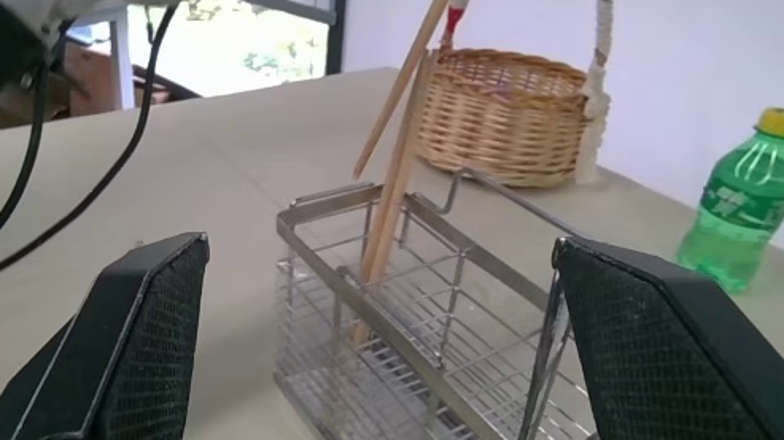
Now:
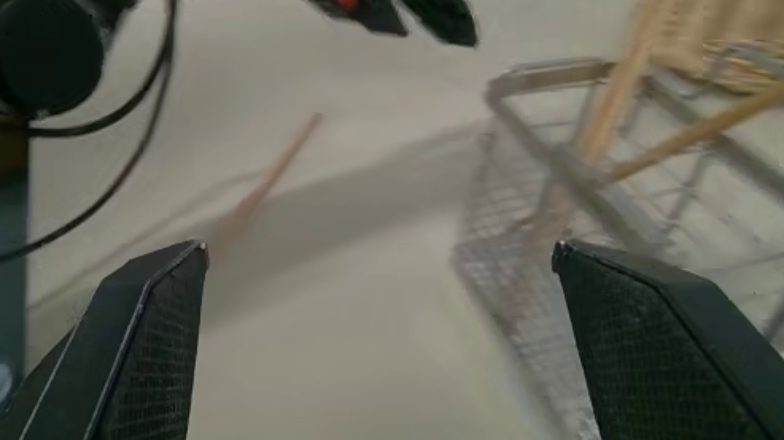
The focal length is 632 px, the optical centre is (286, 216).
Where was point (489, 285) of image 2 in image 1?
[309, 395]
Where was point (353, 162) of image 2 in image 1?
hidden
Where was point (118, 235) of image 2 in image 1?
out of view
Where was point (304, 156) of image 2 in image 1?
hidden
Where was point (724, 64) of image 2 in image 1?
[482, 165]
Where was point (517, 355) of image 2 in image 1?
out of view
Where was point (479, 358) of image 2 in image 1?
out of view
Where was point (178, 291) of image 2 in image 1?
on the gripper
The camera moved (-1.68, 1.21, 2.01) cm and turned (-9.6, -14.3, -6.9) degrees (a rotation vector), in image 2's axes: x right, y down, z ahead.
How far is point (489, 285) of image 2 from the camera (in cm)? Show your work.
Match in image 1: (309, 395)
Lens distortion: small
Without the rotation = (309, 395) rotated by (9.6, 14.3, 6.9) degrees = (452, 300)
Shift in x = 452 − 489 = -37 px
Pixels from centre = 452 − 286 = 166 px
Depth = (focal length × move right − pixels from centre × move ahead) / shift = (632 × (-1.68) − 166 × 2.01) / (-37) = (-1061.76 − 333.66) / (-37) = -1395.42 / (-37) = 37.7 cm
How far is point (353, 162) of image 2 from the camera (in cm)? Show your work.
Match in image 1: hidden, so can't triangulate
Depth ≈ 50.3 cm
